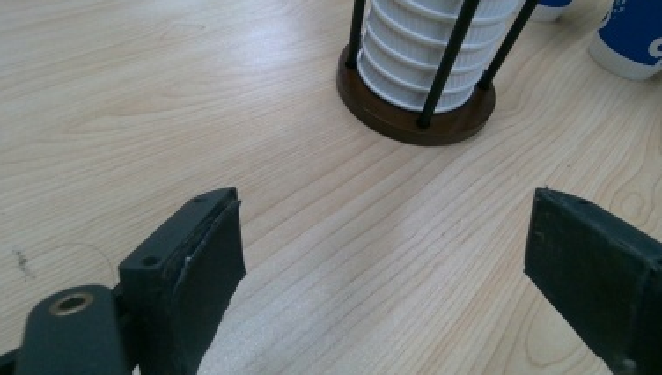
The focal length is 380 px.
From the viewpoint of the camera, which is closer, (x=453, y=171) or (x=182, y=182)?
(x=182, y=182)

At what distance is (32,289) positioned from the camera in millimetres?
157

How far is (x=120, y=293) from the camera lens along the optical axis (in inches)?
2.64

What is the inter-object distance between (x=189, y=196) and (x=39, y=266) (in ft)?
0.216

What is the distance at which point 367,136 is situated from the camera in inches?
9.04

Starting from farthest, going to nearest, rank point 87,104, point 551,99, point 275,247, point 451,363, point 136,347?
point 551,99, point 87,104, point 275,247, point 451,363, point 136,347

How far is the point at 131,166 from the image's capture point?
0.647 feet

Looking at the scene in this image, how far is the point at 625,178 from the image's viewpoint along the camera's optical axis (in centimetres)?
23.7

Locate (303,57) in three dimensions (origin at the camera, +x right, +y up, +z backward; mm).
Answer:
(-19, 91, -267)

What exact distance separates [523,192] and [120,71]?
253 millimetres

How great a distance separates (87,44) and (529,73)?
0.313 metres

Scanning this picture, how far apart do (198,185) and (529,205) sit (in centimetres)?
18.2

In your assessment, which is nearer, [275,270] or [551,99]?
[275,270]

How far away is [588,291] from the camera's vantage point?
0.075m

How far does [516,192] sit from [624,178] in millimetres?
82

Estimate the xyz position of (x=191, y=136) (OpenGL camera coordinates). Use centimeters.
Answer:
(-7.7, 2.8, -21.4)

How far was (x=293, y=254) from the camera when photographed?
0.180 metres

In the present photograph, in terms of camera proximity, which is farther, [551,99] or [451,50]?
[551,99]

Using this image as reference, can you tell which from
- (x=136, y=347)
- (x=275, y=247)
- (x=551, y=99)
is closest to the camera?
(x=136, y=347)

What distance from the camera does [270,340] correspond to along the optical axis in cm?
15.6

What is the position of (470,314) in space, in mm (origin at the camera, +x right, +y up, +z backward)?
(64, -58, -172)

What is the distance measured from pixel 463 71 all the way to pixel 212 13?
18.9 centimetres

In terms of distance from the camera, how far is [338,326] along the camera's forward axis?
0.163 m
